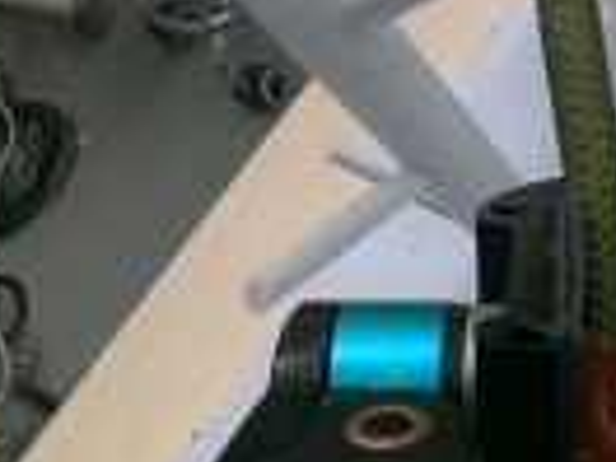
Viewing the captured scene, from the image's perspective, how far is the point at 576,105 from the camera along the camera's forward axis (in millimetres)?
97

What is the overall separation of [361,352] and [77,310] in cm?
136.8

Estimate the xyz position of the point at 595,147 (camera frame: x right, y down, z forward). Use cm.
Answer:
(2.8, -0.8, 9.6)

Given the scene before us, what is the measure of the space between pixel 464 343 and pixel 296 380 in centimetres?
1.4

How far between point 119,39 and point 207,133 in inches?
10.51

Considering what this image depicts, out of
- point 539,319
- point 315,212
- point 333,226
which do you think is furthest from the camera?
point 315,212

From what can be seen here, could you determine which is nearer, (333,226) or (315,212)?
(333,226)

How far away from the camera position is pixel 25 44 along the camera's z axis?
5.611ft

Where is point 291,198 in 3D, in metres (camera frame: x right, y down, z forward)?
(-0.005, -0.014, 0.458)

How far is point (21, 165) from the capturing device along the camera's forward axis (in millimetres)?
1580

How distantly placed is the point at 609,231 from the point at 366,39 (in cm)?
10.8

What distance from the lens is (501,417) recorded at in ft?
0.249

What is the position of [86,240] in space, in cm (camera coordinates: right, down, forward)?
(-28.4, 1.2, 146.2)

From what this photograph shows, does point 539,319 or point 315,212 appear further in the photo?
point 315,212

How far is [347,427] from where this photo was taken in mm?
73

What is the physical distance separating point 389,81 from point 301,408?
0.130 metres

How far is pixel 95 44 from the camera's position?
64.07 inches

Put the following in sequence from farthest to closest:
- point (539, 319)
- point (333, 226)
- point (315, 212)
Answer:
1. point (315, 212)
2. point (333, 226)
3. point (539, 319)

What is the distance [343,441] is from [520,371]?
14 millimetres

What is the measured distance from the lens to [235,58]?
1.442 metres

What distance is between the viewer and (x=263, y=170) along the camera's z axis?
475mm

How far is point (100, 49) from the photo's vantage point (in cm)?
162.0
